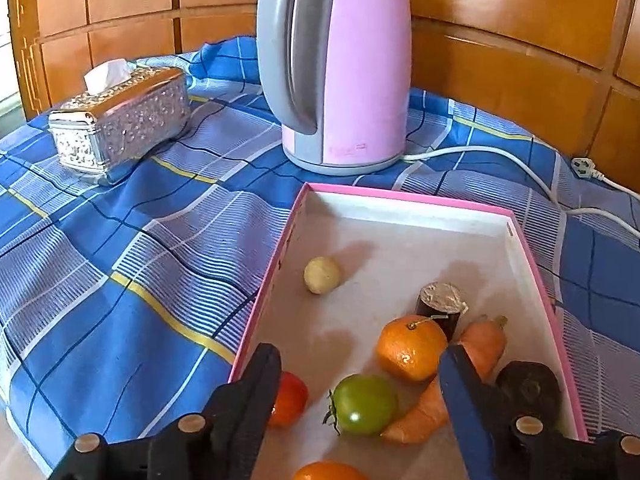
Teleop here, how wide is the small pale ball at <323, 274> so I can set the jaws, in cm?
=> 2.8 cm.
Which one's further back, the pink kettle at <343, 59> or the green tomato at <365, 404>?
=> The pink kettle.
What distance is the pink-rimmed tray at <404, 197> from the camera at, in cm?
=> 31.3 cm.
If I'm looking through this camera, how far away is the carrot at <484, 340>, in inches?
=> 8.1 in.
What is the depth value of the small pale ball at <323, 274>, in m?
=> 0.246 m.
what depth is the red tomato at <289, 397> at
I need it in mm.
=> 175 mm.
